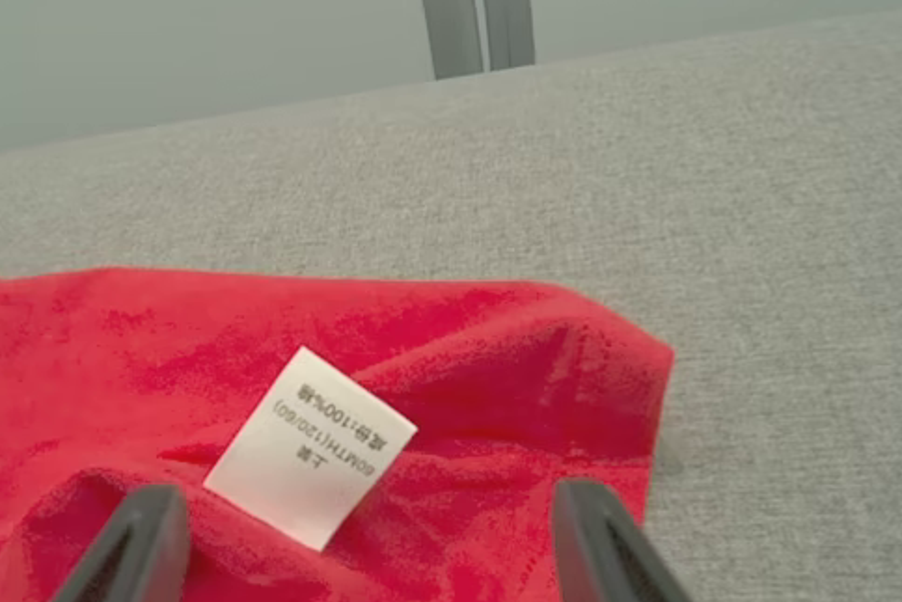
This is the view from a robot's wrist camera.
Input: What's the actual width across the white care label (mm)? Number only.
Output: 25
Input: Could you estimate how far the white care label is from the camera (mm)? Number only.
Output: 165
